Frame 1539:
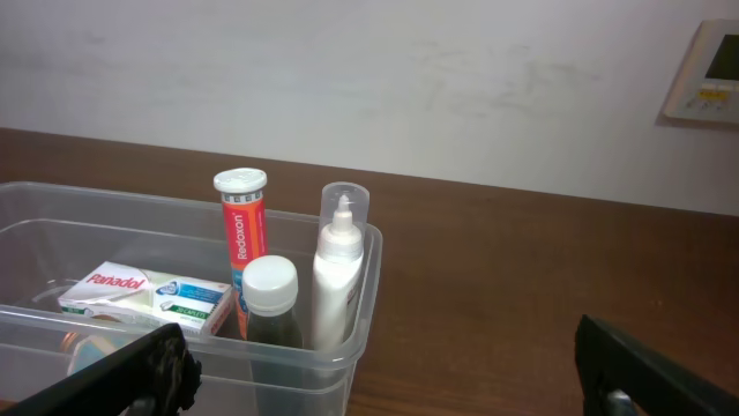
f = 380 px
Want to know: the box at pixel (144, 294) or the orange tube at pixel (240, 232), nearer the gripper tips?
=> the orange tube
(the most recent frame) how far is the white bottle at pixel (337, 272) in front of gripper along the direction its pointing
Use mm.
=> 126 mm
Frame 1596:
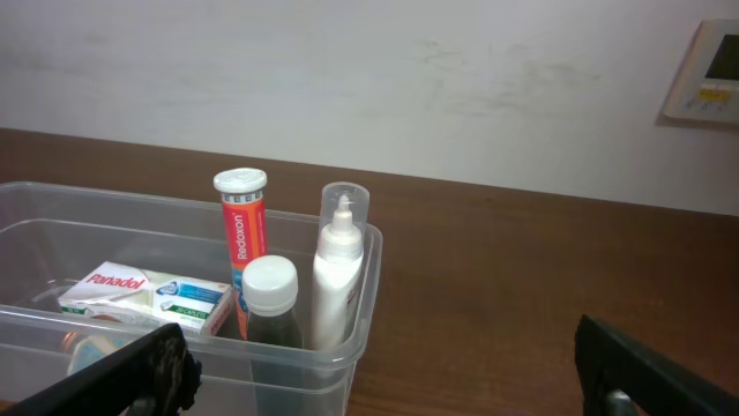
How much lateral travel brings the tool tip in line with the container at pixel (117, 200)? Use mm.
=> 207 mm left
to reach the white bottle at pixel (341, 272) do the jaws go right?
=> nope
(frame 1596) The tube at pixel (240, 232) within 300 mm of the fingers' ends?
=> yep
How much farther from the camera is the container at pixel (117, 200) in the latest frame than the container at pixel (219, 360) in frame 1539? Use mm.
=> 117 mm
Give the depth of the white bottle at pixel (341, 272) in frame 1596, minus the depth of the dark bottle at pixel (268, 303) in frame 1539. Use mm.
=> 36 mm
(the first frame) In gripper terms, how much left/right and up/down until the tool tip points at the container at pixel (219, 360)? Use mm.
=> 75 mm left / 79 mm down
